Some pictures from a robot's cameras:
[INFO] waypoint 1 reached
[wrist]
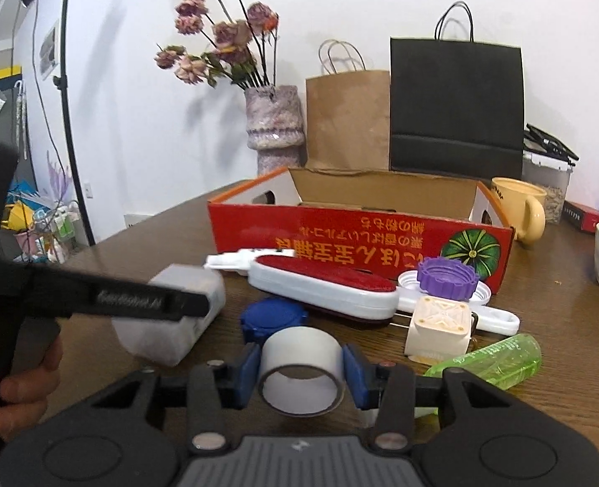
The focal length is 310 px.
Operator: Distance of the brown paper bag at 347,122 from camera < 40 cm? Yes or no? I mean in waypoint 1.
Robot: no
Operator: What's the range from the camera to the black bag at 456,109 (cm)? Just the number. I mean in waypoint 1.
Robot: 47.1
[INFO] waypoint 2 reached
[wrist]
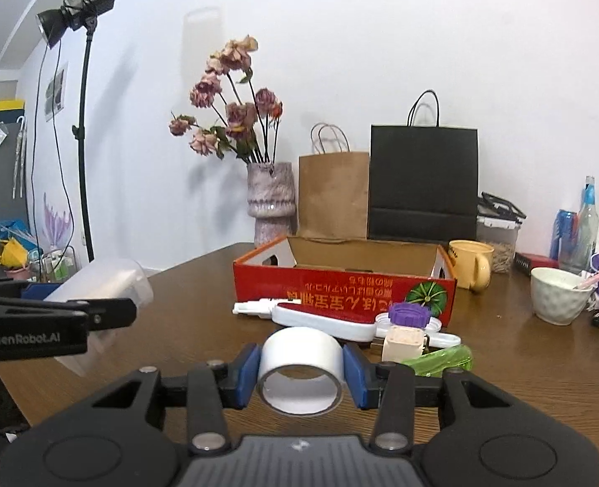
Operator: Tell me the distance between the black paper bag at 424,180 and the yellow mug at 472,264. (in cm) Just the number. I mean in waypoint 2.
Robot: 22.8
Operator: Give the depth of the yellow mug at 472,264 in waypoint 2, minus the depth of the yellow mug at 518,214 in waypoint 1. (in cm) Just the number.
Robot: 14.7
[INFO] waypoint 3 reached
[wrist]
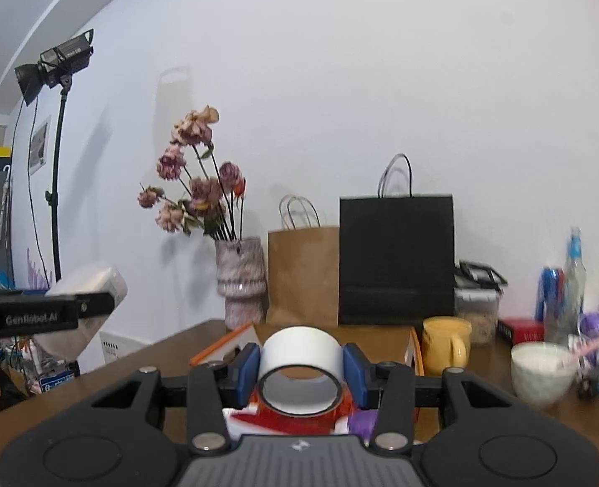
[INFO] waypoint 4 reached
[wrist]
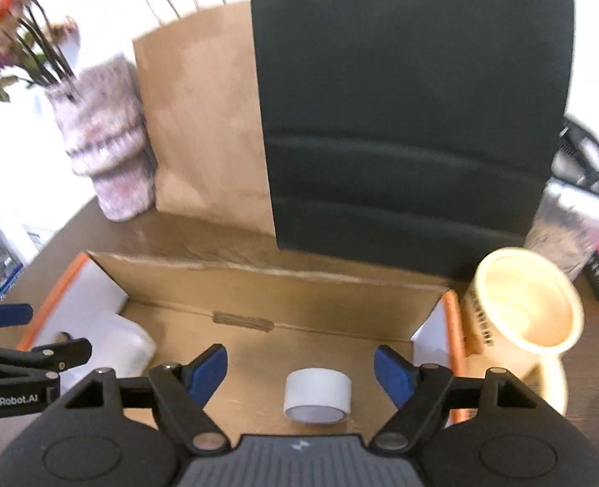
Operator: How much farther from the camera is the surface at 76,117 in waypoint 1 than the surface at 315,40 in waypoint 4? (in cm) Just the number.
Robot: 105.2
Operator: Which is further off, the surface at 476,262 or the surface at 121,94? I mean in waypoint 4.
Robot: surface at 121,94
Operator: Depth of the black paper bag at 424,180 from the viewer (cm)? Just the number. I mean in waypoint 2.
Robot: 65.0
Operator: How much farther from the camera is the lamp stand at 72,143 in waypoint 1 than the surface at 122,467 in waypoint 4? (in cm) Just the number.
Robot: 69.3
